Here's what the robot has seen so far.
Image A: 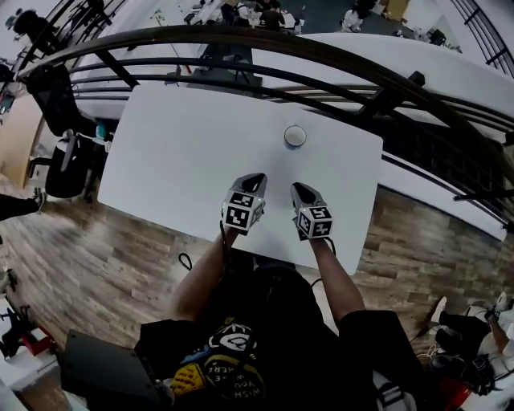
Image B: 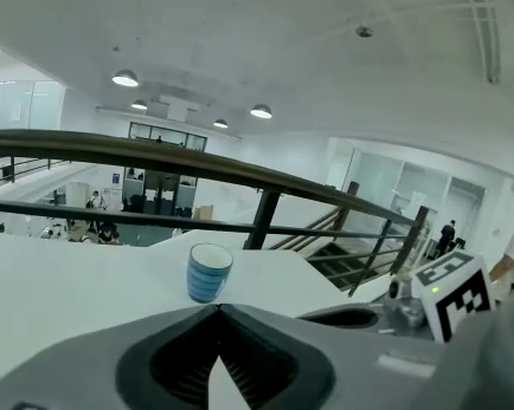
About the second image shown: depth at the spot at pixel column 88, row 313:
6.4 inches
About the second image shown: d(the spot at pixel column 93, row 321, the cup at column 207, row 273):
7.7 inches
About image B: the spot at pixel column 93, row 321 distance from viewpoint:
6.3 inches
